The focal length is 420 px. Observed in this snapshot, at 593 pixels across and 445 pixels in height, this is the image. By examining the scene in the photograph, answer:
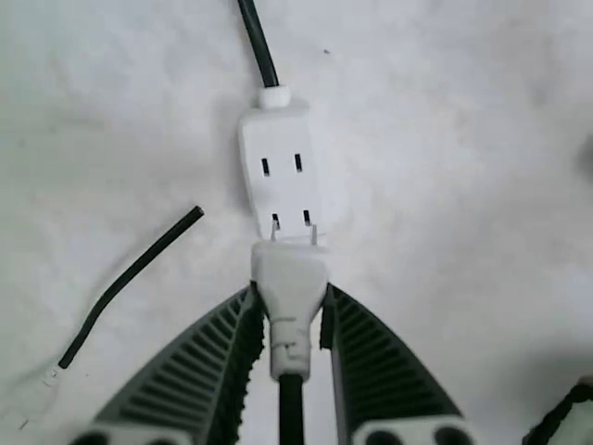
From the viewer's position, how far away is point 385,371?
0.093m

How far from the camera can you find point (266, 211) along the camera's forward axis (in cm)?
18.1

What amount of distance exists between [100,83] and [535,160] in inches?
7.15

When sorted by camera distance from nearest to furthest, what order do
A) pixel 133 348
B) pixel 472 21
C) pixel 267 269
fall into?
pixel 267 269 < pixel 472 21 < pixel 133 348

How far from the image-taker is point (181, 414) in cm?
8.2

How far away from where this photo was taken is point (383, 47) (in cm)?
15.9

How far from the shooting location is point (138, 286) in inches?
8.32

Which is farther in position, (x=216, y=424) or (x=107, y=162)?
(x=107, y=162)

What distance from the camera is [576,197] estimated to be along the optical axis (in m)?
0.187

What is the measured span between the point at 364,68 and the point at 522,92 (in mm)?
63

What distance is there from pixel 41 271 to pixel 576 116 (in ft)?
0.828

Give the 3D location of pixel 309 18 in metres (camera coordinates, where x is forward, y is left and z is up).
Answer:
(0.155, -0.005, 0.076)

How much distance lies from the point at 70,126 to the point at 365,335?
0.148 m

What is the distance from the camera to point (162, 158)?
0.591ft

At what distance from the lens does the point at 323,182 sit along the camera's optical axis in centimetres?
18.4

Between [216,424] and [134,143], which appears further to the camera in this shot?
[134,143]

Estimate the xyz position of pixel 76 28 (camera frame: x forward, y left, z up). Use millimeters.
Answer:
(158, 83, 73)
